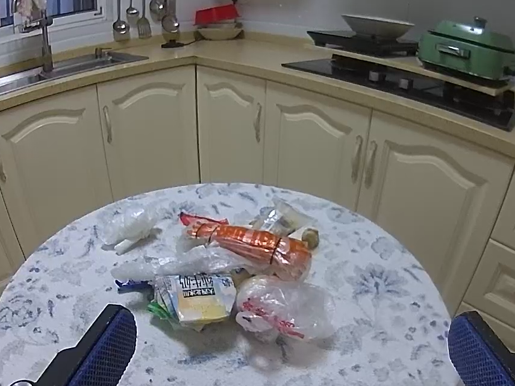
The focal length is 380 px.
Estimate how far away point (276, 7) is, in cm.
169.0
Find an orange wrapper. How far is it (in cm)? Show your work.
Pixel: (287, 257)
Endpoints: (187, 231), (309, 264)
Span in the image = √((309 - 187)² + (264 - 231)²) = 126 px
Physical span ≈ 14.8 cm
Depth = focal length × physical span / span in the image = 380 × 14.8 / 126 = 44.6 cm
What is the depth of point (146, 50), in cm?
153.3
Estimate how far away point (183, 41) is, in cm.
179.4
